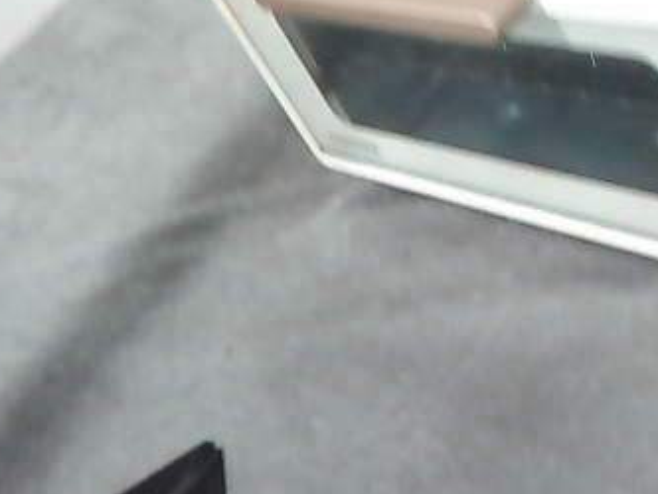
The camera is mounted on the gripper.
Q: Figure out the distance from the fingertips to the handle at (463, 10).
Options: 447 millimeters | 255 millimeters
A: 255 millimeters
